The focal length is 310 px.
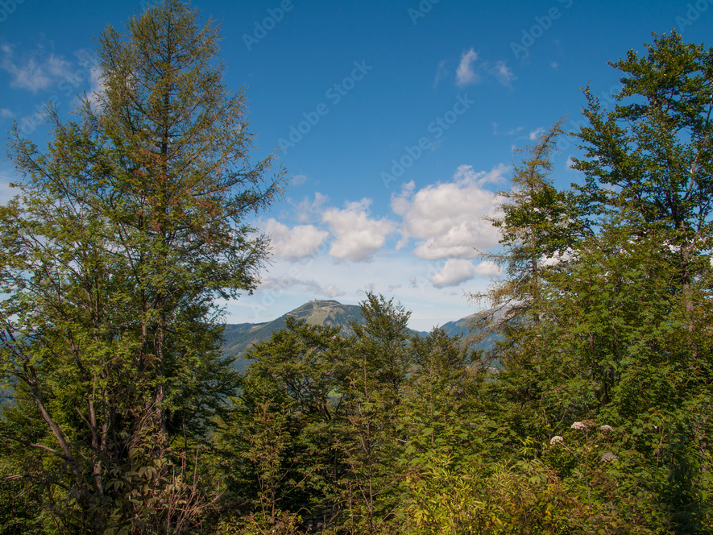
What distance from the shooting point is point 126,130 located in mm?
8206

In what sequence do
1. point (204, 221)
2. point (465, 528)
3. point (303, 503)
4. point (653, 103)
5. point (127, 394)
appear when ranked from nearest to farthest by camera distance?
point (465, 528) < point (127, 394) < point (204, 221) < point (653, 103) < point (303, 503)

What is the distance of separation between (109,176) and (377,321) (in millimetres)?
15992

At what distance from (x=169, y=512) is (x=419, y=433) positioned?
11.9 feet

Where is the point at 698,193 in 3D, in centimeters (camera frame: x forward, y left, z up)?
(1062, -1227, 262)

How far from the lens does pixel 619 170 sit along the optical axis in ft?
37.2

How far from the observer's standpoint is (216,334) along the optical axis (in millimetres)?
11839

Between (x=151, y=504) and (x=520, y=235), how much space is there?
14.2 meters

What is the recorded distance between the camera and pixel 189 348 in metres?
7.98

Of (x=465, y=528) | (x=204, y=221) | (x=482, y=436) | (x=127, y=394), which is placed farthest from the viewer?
(x=204, y=221)

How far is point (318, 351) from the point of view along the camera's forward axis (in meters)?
20.6

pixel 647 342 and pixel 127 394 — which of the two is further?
pixel 127 394

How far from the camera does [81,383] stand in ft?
16.9

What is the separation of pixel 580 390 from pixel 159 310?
27.1 feet

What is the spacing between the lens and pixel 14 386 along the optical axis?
4612 mm

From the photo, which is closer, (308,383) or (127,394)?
(127,394)

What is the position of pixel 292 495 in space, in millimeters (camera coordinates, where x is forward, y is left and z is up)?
(16985, 3331, -12232)

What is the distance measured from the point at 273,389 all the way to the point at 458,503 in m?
15.3

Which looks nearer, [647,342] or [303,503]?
[647,342]

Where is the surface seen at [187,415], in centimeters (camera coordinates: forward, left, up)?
(1469, 763, -676)

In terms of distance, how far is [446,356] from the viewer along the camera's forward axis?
23.9 m

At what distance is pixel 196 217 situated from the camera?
7.69m

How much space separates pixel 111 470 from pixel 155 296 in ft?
15.4
